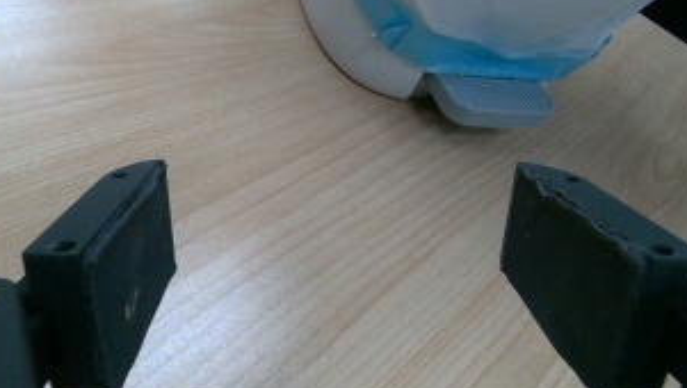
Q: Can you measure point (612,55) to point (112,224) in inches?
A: 17.3
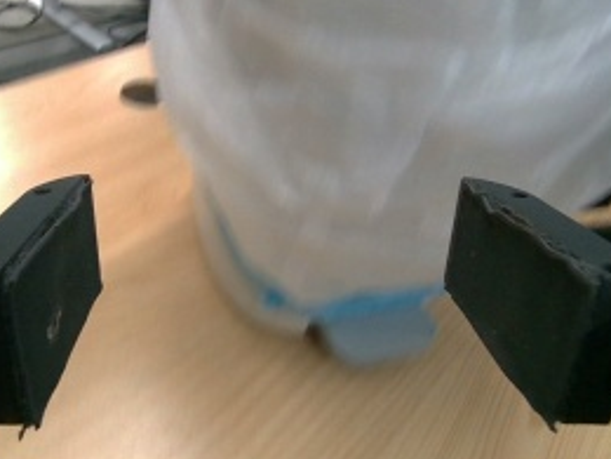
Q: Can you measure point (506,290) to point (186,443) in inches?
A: 8.6
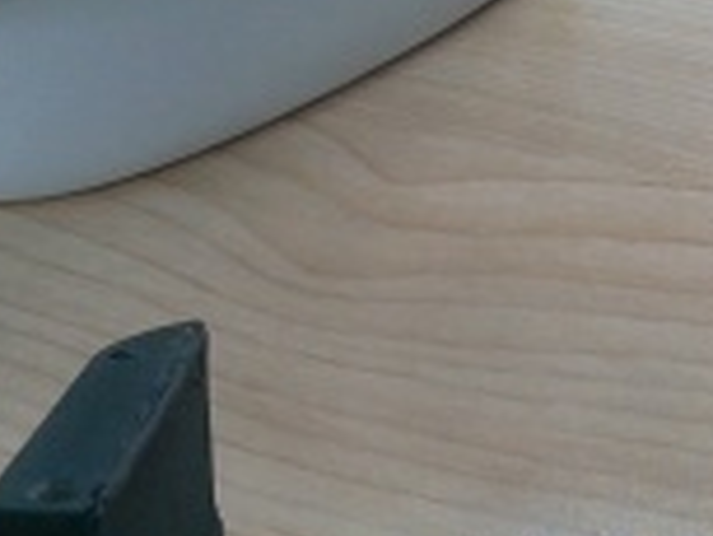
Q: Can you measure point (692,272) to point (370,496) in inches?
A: 2.5
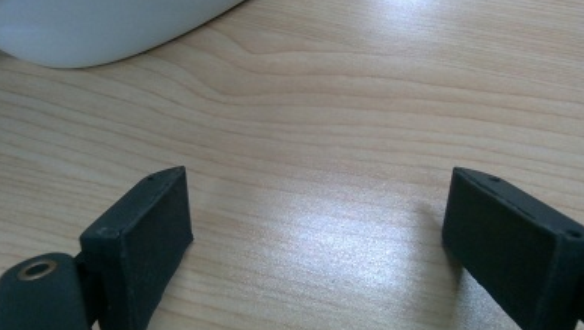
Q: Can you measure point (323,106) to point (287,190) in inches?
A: 1.5
